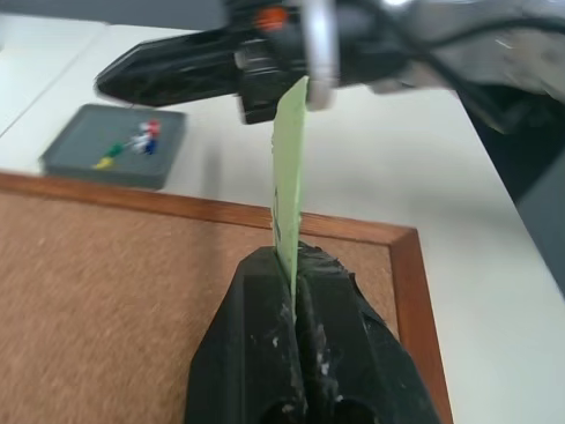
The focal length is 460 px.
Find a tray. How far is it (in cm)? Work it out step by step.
Pixel: (83, 155)
Edges: (56, 136), (177, 152)
Apparent span = sqrt((177 - 56)^2 + (152 - 136)^2) = 122 px
True span ≈ 9.3 cm
Distance = focal length * true span / apparent span = 460 * 9.3 / 122 = 35.1 cm
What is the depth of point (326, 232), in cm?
27.7
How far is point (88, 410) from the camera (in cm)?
18.6
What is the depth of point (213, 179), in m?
0.33
